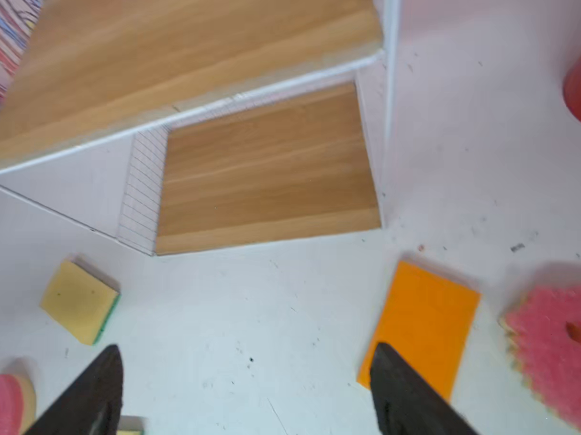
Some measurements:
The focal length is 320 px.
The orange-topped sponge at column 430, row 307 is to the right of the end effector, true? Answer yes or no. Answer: yes
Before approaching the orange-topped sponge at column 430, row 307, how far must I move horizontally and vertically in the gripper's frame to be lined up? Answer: right 17.5 cm / down 15.1 cm
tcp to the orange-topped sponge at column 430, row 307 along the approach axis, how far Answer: ~16.1 cm
